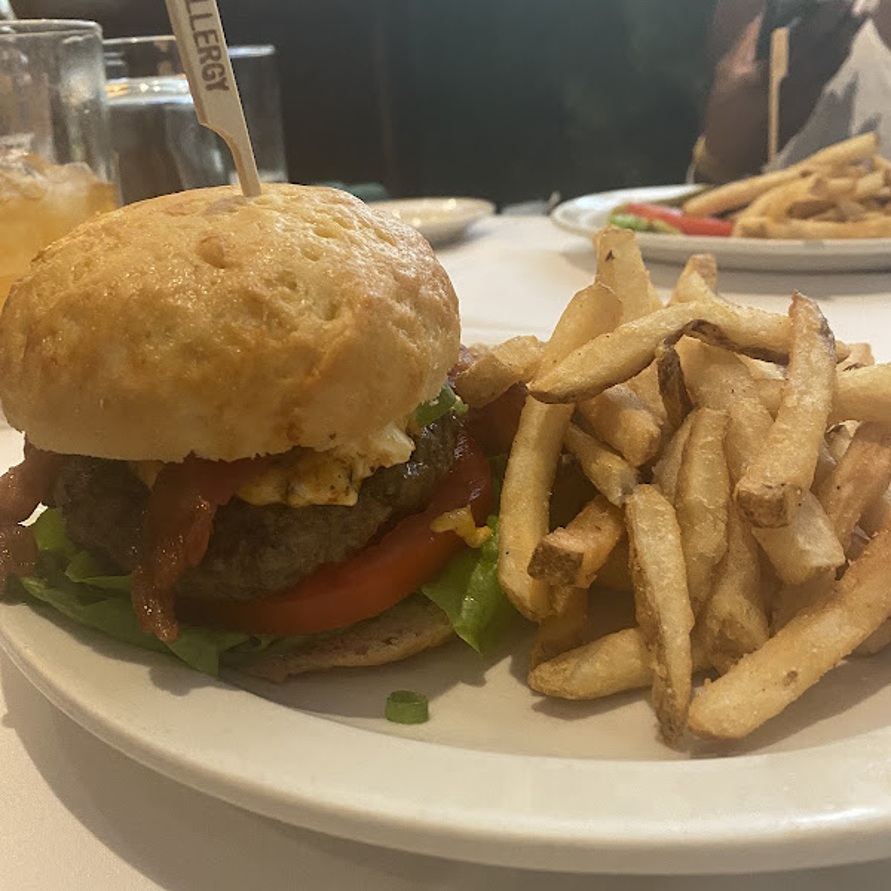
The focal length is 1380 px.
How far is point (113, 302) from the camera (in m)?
0.307
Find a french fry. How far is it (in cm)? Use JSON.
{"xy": [542, 458], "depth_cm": 33.4}
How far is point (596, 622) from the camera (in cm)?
34.6
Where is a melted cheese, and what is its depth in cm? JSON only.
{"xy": [315, 471], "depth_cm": 32.1}
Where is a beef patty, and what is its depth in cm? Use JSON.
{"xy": [247, 526], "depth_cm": 32.4}
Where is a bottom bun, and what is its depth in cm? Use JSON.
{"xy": [364, 642], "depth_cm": 33.2}
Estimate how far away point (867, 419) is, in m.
0.327
